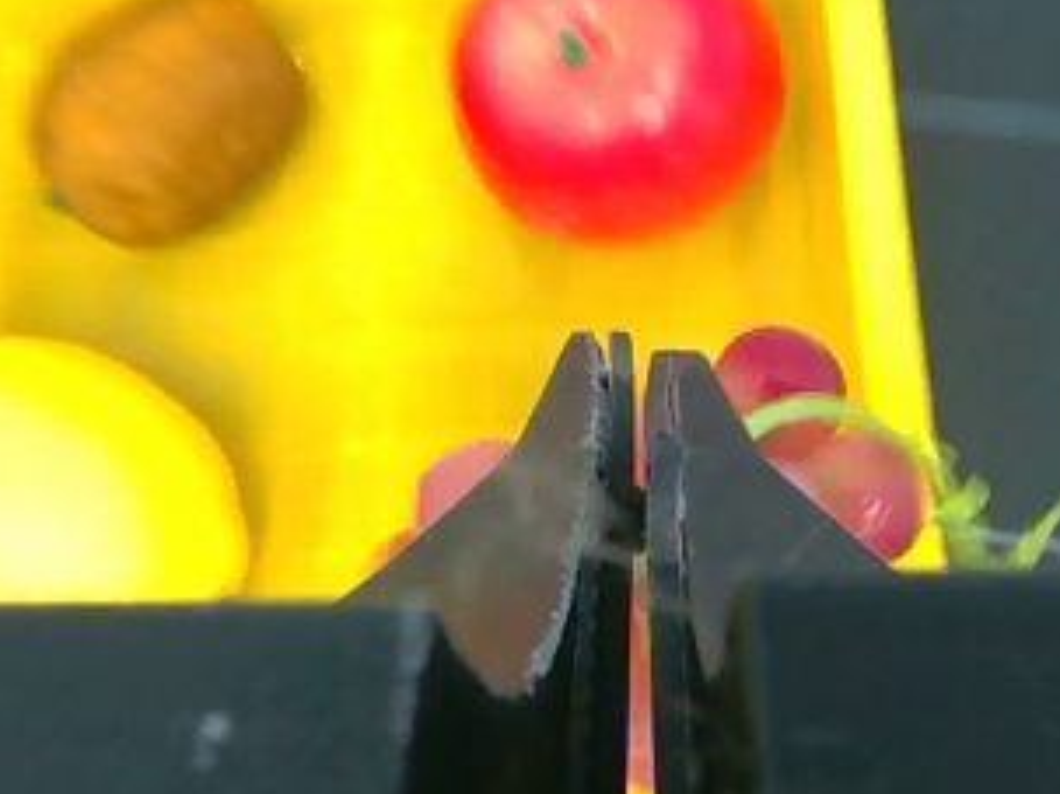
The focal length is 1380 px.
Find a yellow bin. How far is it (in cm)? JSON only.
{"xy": [369, 320], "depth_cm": 34.7}
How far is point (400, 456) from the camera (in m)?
0.34
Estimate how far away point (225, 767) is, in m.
0.03
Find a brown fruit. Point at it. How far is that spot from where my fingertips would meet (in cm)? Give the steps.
Where the fingertips would meet: pixel (640, 382), depth ≈ 14.9 cm
Brown fruit: pixel (166, 103), depth ≈ 32.4 cm
Forward = object depth - fingertip depth = 32.4 - 14.9 = 17.5 cm
Right of the fingertips ≈ -11.6 cm
Down from the fingertips ≈ -4.4 cm
Straight-line distance = sqrt(forward^2 + right^2 + down^2) = sqrt(17.5^2 + (-11.6)^2 + (-4.4)^2) = 21.5 cm
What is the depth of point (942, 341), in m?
0.34
